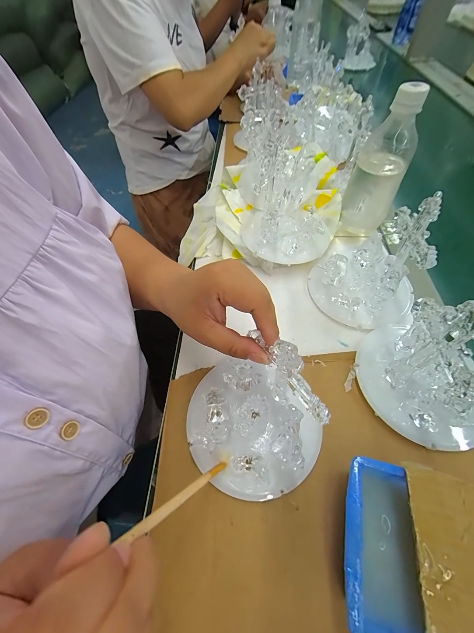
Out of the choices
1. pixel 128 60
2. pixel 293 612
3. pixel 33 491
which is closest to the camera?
pixel 33 491

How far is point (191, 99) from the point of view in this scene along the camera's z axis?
0.498 meters

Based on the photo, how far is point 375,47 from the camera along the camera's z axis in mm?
1269

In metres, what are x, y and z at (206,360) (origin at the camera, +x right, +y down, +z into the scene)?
(-0.038, 0.054, 0.304)

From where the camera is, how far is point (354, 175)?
0.348 metres

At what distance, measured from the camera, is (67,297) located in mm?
184

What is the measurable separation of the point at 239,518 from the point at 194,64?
0.858 metres

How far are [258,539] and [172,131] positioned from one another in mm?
809

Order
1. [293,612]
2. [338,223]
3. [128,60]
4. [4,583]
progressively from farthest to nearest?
[128,60] > [338,223] > [293,612] > [4,583]

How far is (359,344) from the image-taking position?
290 millimetres

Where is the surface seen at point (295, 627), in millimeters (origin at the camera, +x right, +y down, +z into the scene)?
(41, 219, 173)

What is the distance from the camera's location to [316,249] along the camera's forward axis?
0.345 meters

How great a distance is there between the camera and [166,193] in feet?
2.325

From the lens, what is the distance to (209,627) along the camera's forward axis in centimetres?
17.3

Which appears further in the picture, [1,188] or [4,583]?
[1,188]

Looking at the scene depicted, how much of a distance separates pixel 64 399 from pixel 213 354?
0.515ft

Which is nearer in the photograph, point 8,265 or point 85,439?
point 8,265

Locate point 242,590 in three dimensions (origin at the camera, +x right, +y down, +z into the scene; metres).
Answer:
(0.004, 0.205, 0.185)

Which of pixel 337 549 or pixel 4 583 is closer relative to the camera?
pixel 4 583

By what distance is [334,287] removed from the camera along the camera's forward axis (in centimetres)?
32.8

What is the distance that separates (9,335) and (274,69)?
0.858 metres

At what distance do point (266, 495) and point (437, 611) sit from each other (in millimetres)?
115

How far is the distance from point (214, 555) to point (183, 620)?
0.039 m
